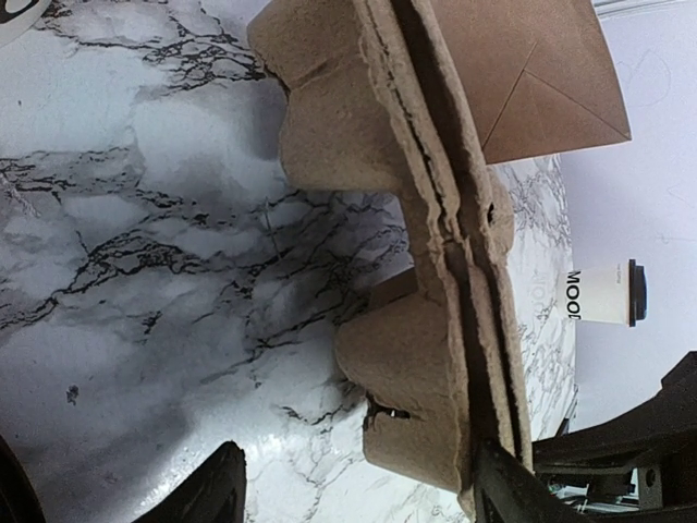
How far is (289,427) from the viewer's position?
5.10 inches

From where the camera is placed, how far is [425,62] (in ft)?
0.24

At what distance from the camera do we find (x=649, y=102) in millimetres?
467

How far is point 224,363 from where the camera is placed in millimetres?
113

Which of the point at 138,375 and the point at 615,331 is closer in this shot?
the point at 138,375

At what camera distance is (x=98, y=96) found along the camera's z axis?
0.273 ft

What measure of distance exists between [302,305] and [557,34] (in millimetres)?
220

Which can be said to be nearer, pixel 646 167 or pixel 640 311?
pixel 640 311

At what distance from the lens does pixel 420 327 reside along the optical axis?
9.6 cm

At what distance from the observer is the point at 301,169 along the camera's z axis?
0.375ft

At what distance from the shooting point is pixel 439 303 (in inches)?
3.51

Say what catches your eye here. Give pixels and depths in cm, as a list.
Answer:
- coffee [600, 295]: 39.3 cm

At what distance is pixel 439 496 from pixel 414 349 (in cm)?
17.6

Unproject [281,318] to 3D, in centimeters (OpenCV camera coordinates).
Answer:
(-2.7, 1.8, 13.1)

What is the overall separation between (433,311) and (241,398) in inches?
2.84

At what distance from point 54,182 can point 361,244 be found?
123mm

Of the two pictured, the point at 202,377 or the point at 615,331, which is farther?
the point at 615,331

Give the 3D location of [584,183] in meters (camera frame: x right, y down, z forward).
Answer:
(0.414, -0.154, 0.566)
